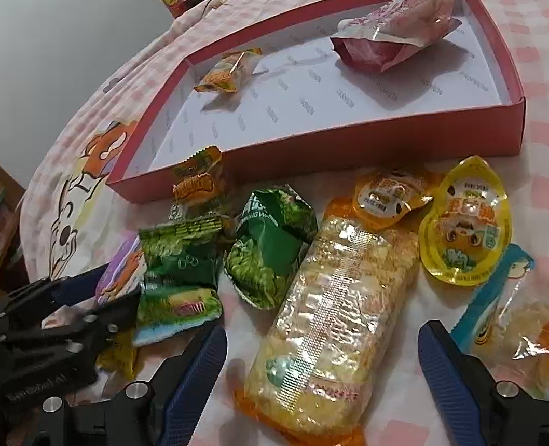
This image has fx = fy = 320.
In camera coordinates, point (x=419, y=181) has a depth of 12.3 cm.
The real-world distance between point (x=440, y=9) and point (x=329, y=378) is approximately 20.0 cm.
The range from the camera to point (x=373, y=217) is 12.4 cm.
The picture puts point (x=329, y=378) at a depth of 9.0 cm.
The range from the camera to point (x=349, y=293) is 10.8 cm.
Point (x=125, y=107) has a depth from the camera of 39.5 cm.
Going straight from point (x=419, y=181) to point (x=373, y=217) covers 2.5 cm.
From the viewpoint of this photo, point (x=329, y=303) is 10.7 cm away.
